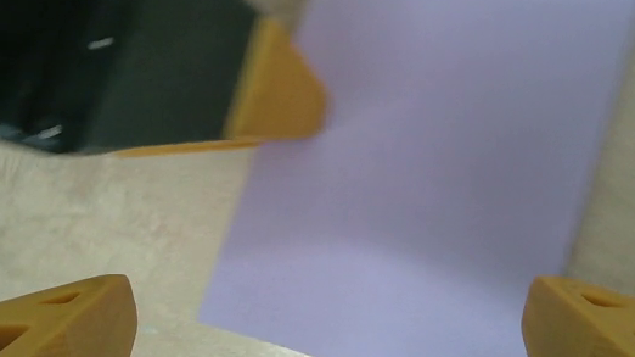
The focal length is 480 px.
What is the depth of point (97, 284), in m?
0.086
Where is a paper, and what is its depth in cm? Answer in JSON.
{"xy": [478, 9], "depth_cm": 15.7}
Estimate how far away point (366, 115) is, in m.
0.170
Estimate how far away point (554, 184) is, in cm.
13.9
